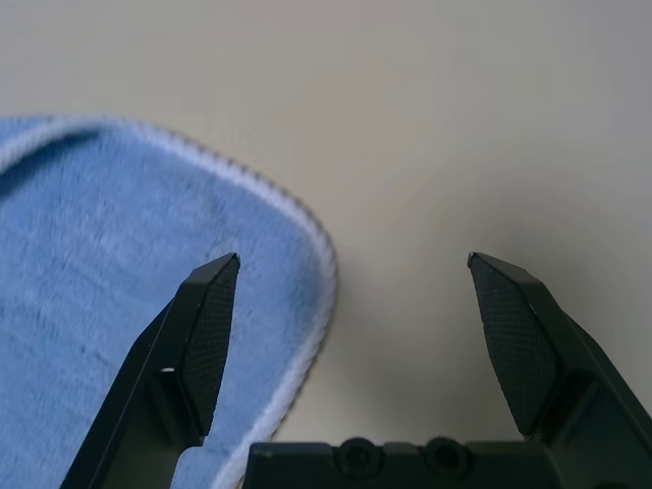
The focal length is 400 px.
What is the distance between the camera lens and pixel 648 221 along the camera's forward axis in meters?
0.19

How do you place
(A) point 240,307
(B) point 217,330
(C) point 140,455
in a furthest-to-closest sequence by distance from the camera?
(A) point 240,307 → (B) point 217,330 → (C) point 140,455

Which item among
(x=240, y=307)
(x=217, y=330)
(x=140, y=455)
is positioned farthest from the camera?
(x=240, y=307)

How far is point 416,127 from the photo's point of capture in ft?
0.65

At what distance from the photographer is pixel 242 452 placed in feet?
0.55

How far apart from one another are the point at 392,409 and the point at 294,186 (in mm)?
108

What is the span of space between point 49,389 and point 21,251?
0.215 feet

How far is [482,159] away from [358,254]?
0.08 meters

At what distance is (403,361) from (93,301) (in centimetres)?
14.2

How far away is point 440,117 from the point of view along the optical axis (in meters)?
0.20

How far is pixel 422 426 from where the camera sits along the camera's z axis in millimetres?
167

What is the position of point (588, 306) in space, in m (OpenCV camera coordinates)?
(0.118, 0.027, 0.175)

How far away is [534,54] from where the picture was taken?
0.20m

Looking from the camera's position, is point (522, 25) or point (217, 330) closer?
point (217, 330)

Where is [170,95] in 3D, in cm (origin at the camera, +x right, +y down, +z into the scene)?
(-7.6, -7.6, 20.2)

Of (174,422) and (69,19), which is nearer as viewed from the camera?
(174,422)

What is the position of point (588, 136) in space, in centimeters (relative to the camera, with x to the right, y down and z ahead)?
(13.2, -5.3, 19.5)

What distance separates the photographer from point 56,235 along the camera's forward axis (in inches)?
7.41

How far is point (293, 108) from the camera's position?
0.655ft

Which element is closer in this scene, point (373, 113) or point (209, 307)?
point (209, 307)

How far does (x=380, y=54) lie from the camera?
0.20 meters

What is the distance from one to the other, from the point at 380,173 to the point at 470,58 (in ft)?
0.25

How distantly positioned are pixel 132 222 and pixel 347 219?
0.10 metres
